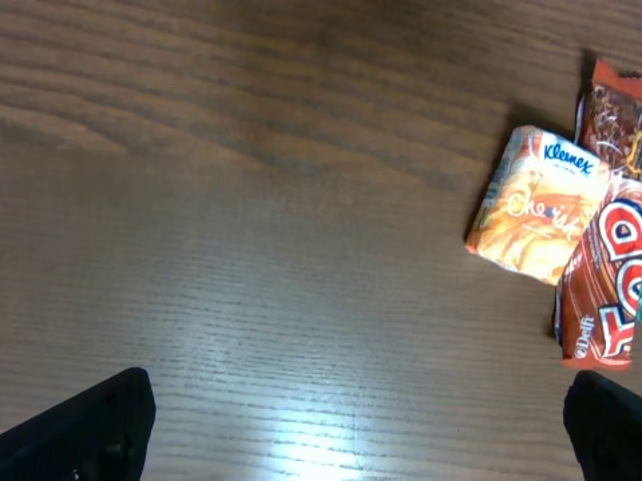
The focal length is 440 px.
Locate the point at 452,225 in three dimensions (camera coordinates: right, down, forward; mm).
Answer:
(77, -9, 248)

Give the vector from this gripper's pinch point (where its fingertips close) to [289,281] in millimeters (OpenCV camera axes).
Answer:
(-24, -11, 153)

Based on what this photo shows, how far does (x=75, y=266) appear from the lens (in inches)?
9.49

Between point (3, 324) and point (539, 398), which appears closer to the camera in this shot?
point (3, 324)

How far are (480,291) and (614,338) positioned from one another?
7.7 centimetres

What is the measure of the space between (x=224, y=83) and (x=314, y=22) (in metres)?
0.058

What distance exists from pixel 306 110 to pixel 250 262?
0.291ft

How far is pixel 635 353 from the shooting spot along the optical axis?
266mm

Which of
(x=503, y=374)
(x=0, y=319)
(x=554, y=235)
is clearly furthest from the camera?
(x=503, y=374)

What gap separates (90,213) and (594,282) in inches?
11.05

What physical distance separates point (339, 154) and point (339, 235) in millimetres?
45

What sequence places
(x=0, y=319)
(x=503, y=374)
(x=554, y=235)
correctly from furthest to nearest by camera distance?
(x=503, y=374) > (x=0, y=319) > (x=554, y=235)

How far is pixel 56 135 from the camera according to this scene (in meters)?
0.232

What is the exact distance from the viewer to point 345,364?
25.6cm

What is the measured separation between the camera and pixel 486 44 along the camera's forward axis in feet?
0.775

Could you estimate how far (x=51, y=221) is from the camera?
0.237 m

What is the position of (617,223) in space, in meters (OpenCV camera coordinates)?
(0.164, -0.009, 0.226)

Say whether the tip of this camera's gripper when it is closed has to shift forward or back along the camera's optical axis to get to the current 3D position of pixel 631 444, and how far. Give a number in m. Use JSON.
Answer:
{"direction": "back", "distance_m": 0.026}

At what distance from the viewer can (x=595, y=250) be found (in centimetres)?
23.5

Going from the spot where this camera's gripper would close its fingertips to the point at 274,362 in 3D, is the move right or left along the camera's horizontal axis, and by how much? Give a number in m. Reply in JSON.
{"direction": "left", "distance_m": 0.033}

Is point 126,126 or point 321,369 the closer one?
point 126,126

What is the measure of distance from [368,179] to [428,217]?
0.041m

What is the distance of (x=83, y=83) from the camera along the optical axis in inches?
9.03

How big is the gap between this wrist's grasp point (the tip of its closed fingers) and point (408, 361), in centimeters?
17.4

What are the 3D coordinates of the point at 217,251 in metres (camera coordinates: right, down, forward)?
(-0.056, 0.006, 0.244)

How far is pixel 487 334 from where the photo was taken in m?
0.258

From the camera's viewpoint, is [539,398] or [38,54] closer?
[38,54]
